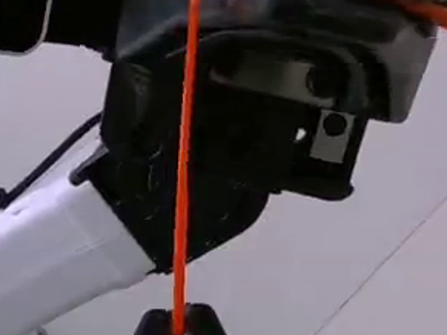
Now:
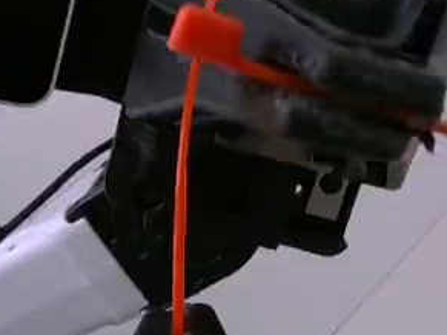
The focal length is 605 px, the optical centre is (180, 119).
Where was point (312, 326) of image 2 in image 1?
[322, 299]
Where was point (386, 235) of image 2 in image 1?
[397, 209]
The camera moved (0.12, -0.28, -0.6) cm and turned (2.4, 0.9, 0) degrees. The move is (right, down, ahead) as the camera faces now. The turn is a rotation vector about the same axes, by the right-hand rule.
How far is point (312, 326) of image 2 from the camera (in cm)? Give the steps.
Match in image 1: (322, 299)
Lens distortion: small
With the camera's turn undone = (322, 299) rotated by (-2.4, -0.9, 0) degrees = (314, 326)
Shift in x = 314 − 312 = 2 px, too small to triangulate
Depth by eye ≈ 86.5 cm
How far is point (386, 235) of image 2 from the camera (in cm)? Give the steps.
Match in image 1: (397, 209)
Lens distortion: small
With the camera's turn undone = (397, 209) rotated by (-2.4, -0.9, 0) degrees = (388, 235)
Shift in x = 388 − 386 = 2 px, too small to triangulate
Depth by eye ≈ 86.1 cm
